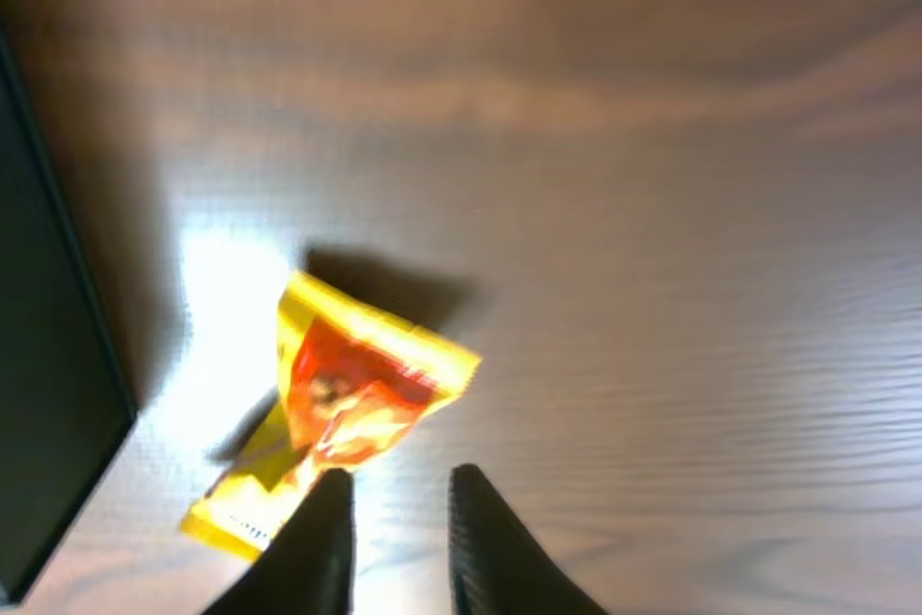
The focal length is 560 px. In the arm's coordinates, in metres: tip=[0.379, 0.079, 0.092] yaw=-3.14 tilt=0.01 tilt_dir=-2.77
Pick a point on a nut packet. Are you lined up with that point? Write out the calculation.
Nut packet: at (374, 373)
Where the gripper would land: (392, 279)
Offset right in the image ~ -0.006 m
Offset up in the image ~ -0.021 m
Image right, in the arm's axes = (cos(yaw), sin(yaw)) = (cos(-3.14), sin(-3.14)) = (-1.000, -0.002)
Image up, in the arm's axes = (-sin(yaw), cos(yaw)) = (0.002, -1.000)
Move = offset right * image right + offset up * image up = -0.006 * (-1.000, -0.002) + (-0.021) * (0.002, -1.000) = (0.006, 0.021) m
New position = tip + move = (0.379, 0.079) + (0.006, 0.021) = (0.385, 0.100) m
Length of the move = sqrt(0.006**2 + 0.021**2) = 0.022 m
Lined up (within 0.02 m)? 0.022 >= 0.02, so no
